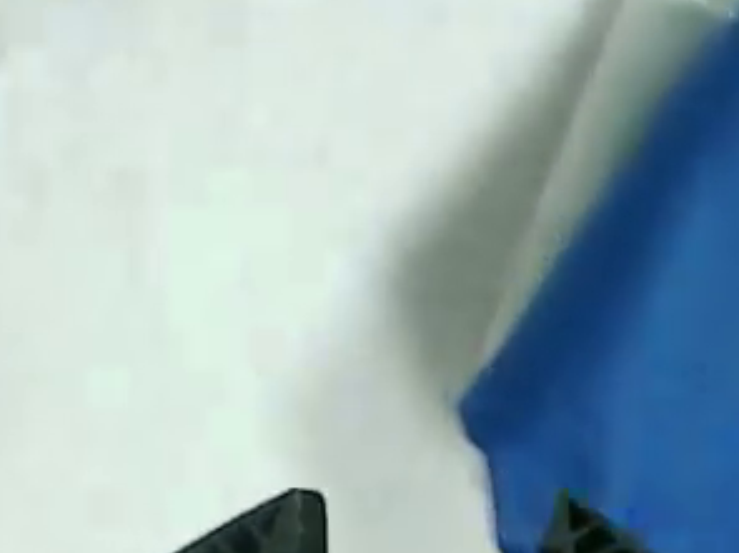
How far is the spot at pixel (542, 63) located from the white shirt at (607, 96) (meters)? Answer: Approximately 0.016m
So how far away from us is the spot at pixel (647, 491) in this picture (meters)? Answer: Approximately 0.204m
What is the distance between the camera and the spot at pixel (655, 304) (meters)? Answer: Approximately 0.201m
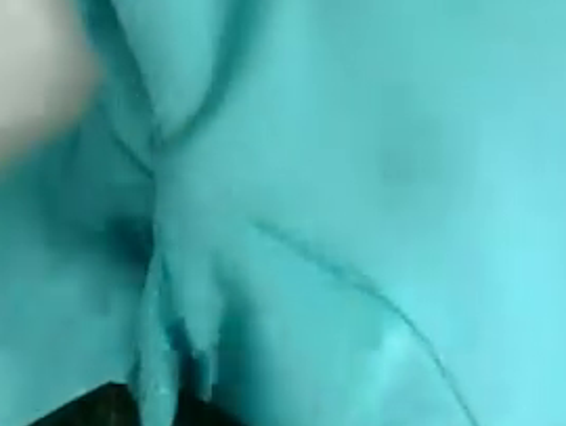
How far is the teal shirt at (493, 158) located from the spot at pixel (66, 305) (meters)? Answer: Approximately 0.059m
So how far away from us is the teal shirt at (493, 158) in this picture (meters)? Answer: Approximately 0.124m
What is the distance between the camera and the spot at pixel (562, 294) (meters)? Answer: Approximately 0.132m
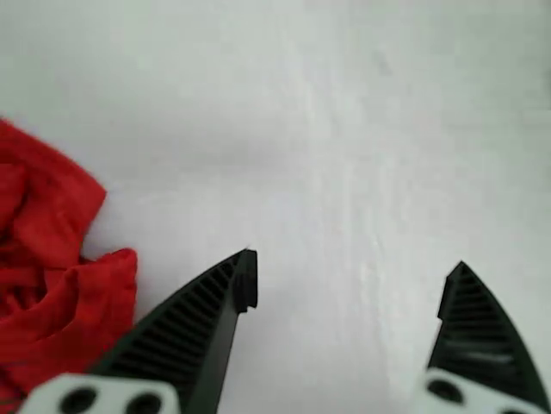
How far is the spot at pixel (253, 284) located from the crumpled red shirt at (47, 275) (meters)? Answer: Approximately 0.127m
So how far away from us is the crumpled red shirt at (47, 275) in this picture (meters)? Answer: Approximately 0.195m
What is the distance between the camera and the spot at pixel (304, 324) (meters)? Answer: Approximately 0.211m
